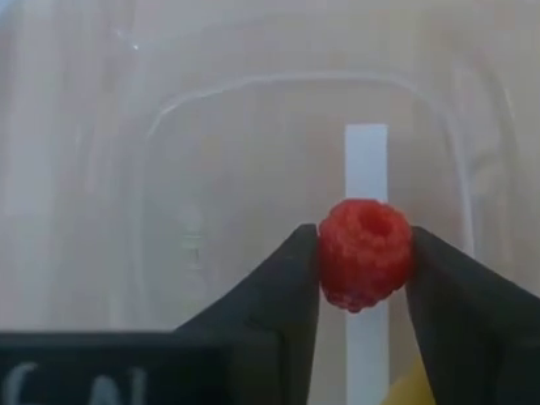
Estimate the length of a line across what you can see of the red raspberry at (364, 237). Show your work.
True size ≈ 2.5 cm
Edge pixels: (362, 201), (369, 306)
Apparent size = √((369 − 362)² + (306 − 201)²) = 105 px
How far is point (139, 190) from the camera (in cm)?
14.1
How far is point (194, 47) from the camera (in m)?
0.137
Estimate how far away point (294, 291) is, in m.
0.072
